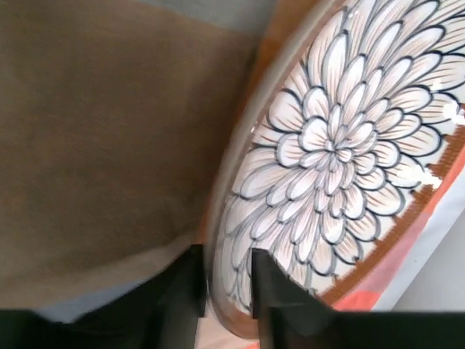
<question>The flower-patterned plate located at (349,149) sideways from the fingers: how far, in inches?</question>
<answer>2.6 in to the right.</answer>
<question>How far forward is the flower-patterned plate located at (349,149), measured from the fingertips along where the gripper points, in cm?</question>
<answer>7.2 cm.</answer>
